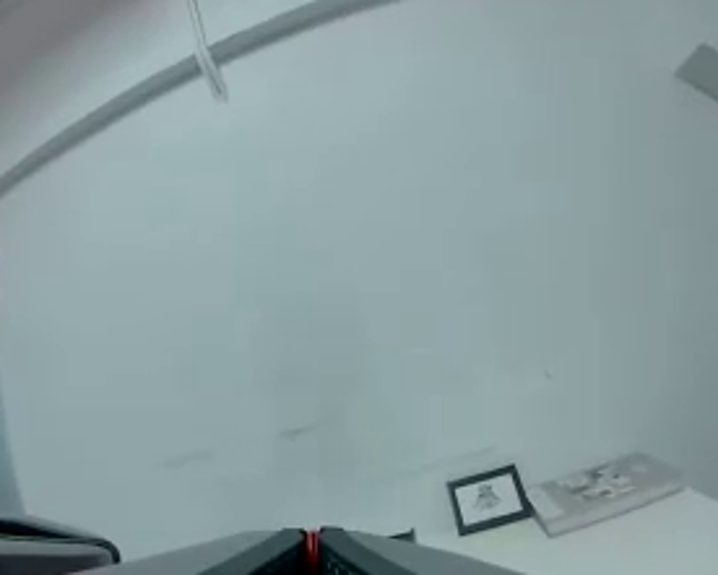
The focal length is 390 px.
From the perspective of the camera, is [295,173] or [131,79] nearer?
[295,173]

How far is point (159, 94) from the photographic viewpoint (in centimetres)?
109.4

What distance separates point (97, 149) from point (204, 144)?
1.367ft

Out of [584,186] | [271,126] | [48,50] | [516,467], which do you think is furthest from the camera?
[48,50]

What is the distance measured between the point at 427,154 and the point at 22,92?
5.179 ft

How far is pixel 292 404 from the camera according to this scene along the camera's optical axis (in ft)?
2.74

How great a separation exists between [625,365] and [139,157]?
1.37 m

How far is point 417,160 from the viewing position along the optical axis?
36.38 inches

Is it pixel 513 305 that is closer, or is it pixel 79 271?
pixel 513 305

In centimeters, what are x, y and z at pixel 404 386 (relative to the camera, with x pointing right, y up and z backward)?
(9.9, -20.8, -81.5)

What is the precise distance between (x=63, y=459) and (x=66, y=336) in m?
0.36

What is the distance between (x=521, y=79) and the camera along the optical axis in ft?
3.08

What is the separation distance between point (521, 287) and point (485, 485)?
42.2 cm

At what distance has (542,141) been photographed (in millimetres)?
895

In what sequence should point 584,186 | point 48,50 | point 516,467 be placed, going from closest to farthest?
point 516,467 < point 584,186 < point 48,50

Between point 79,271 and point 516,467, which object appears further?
point 79,271

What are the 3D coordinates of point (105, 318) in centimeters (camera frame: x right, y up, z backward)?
(-69.8, -7.1, -95.5)

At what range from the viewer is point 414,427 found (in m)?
0.79

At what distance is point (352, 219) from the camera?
912 mm

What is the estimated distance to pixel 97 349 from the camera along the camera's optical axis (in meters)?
0.94

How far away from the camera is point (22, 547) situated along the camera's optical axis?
4.84 inches

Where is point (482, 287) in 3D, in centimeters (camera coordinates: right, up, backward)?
(26.6, 0.3, -83.9)

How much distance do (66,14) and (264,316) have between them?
1.65m
